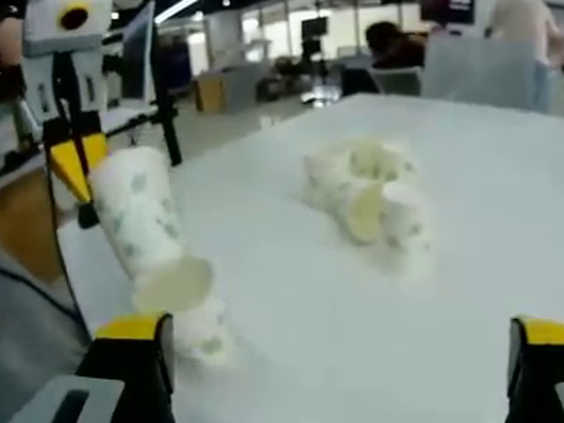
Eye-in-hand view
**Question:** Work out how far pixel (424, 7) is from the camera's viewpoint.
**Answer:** 2214 mm

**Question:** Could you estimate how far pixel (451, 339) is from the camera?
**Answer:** 213 mm

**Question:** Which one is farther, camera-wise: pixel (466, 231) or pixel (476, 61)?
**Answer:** Pixel (476, 61)

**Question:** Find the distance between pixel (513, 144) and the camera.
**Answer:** 539 mm

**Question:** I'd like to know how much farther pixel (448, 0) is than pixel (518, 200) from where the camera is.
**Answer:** 1727 mm

